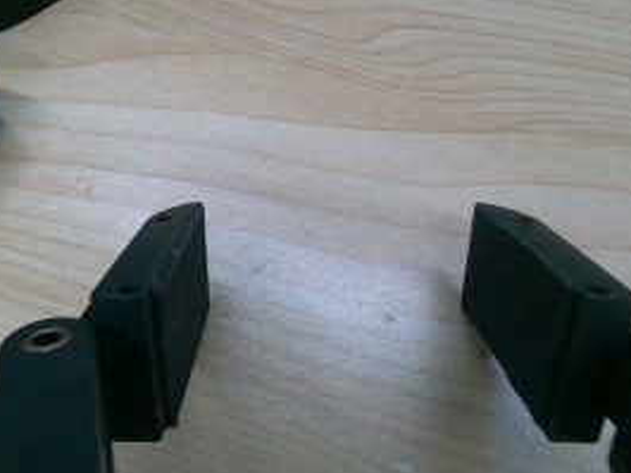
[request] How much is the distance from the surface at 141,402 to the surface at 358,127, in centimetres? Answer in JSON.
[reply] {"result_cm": 8.7}
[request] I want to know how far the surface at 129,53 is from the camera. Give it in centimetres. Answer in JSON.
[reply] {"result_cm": 14.1}
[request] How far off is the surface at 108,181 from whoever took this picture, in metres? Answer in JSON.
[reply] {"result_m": 0.121}
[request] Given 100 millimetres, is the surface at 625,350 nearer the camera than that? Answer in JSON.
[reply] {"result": true}
